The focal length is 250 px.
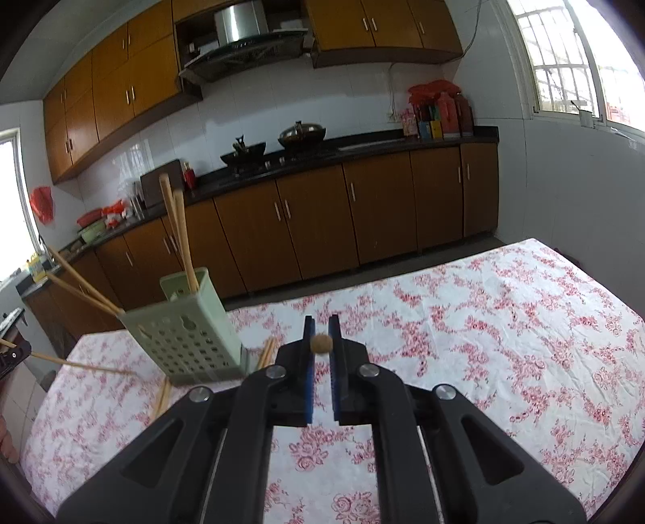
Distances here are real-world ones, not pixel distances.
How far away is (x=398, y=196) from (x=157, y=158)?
1.905 meters

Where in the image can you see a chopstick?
[81,366]

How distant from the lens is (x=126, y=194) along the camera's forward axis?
1590mm

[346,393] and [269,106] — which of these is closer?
[346,393]

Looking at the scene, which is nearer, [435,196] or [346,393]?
[346,393]

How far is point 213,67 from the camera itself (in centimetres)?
113.3

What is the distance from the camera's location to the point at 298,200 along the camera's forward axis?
136.7 centimetres

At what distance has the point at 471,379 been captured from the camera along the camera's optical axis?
0.222m

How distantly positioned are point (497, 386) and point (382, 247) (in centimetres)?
140.1

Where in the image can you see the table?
(504, 323)

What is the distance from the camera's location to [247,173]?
1.430 m

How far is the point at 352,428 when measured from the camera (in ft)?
0.698

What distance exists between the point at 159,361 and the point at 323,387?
22.5 centimetres

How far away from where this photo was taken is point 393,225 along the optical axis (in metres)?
1.500

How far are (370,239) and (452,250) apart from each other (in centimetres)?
64.9

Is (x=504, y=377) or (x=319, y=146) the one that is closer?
(x=504, y=377)

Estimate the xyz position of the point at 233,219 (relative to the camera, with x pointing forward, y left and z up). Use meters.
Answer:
(1.369, 0.514, 0.254)

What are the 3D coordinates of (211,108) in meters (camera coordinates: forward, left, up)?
(1.511, 0.853, 1.202)

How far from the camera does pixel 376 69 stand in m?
1.496
